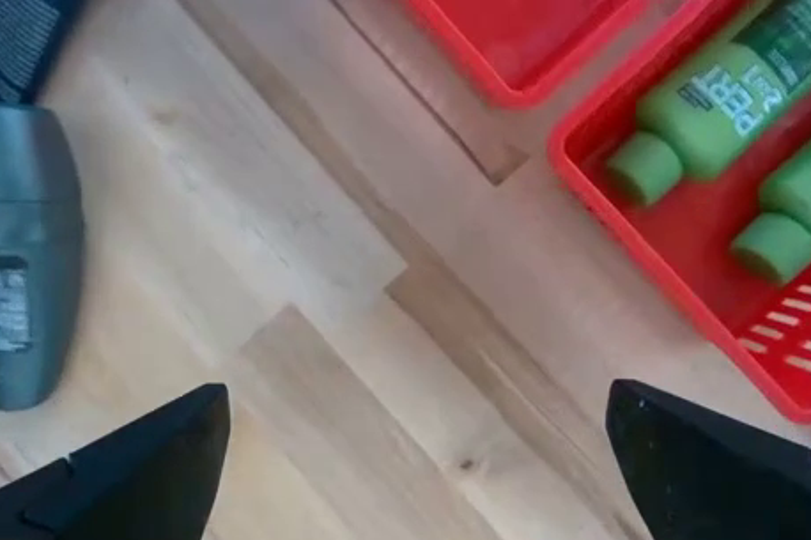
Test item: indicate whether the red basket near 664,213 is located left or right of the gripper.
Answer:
Right.
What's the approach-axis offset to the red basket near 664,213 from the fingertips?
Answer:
About 11.5 centimeters.
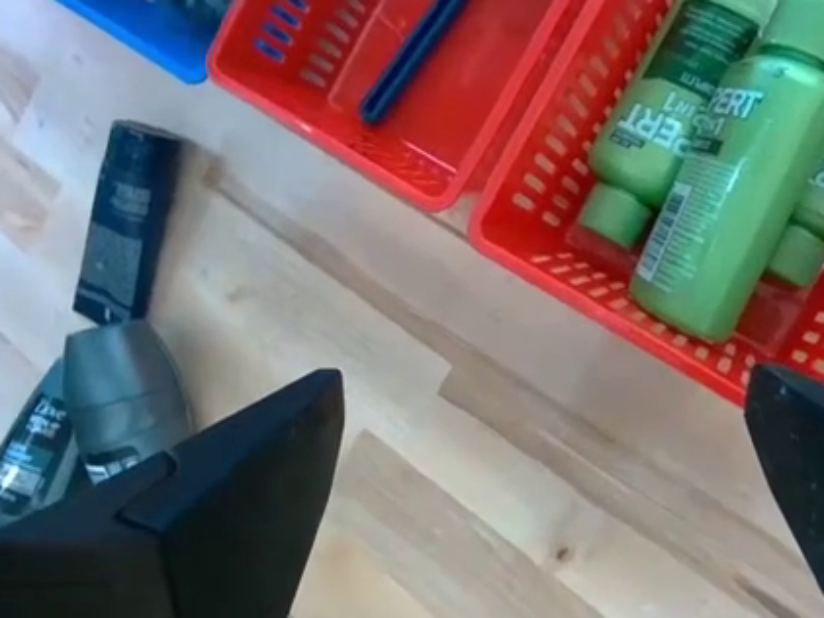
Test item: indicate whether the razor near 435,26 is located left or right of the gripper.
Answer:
Left.
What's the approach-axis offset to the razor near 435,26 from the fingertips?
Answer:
About 17.7 centimeters.
